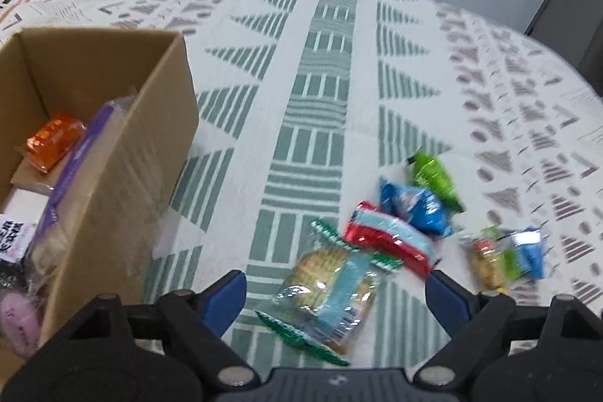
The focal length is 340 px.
If the image were flipped left-to-right, on which side of the green packet at x=434, y=173 would the tall purple packet at x=68, y=179 be, right or left?
right
If someone who confuses left with right were asked to point at the object on the right here, which would they point at, the green packet at x=434, y=173 or the orange packet at x=55, y=141?
the orange packet
From the camera's view, which way should the blue-and-green packet at x=526, y=252 not be slid if it is meant to get closer to the orange packet at x=55, y=141 sideways: left or right?
right
Does the tall purple packet at x=68, y=179 miss out on being the less distant of it and the blue-and-green packet at x=526, y=252 from the lens?
no
Would sliding the blue packet at x=416, y=208 leftward in the image start closing the horizontal gap to the tall purple packet at x=68, y=179?
yes
In a right-to-left scan of the image, is the blue-and-green packet at x=526, y=252 met before or after the midpoint?
before
